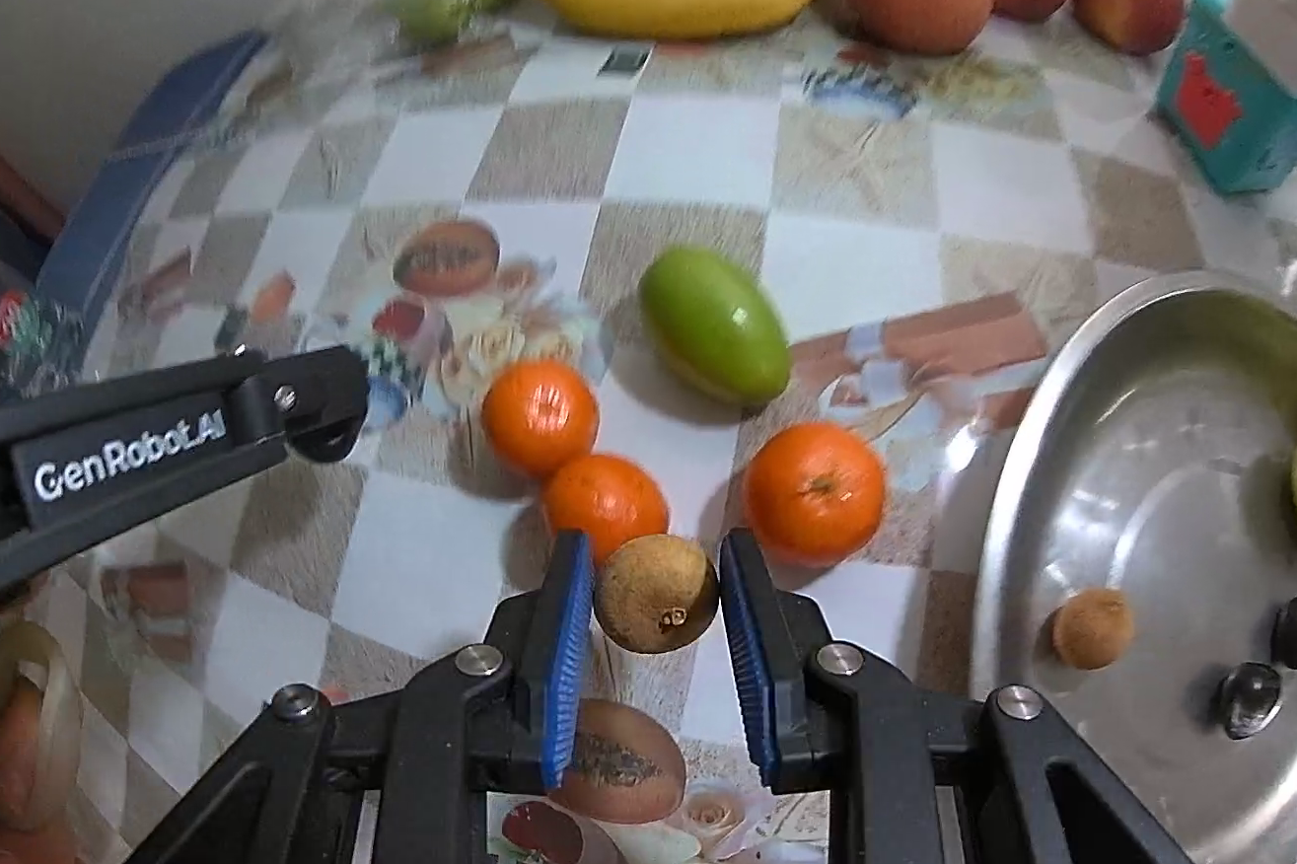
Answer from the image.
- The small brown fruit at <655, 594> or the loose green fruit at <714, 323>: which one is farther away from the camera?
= loose green fruit
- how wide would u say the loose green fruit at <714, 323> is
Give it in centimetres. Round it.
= 4
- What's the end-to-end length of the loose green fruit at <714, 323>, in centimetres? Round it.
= 6
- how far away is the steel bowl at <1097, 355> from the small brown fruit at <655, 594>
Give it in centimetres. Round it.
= 15
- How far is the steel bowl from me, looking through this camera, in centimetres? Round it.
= 15
